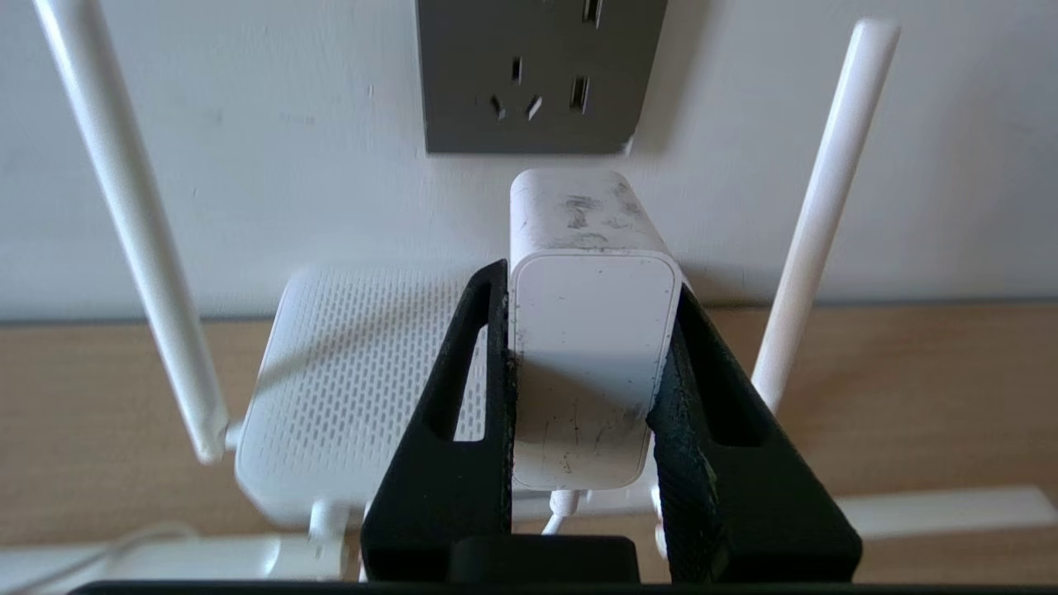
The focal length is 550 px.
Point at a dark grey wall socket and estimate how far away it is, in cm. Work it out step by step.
Location: (538, 78)
Endpoints: (421, 78), (650, 78)
Size in the image = 650 - 421 = 229 px
Real size: about 8.7 cm
Depth = focal length * real size / size in the image = 550 * 8.7 / 229 = 20.9 cm
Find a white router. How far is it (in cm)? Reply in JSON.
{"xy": [355, 389], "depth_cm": 22.4}
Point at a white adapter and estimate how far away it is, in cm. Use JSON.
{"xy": [591, 347], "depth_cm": 9.5}
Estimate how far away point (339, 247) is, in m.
0.256
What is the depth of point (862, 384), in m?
0.272
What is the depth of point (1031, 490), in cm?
23.5
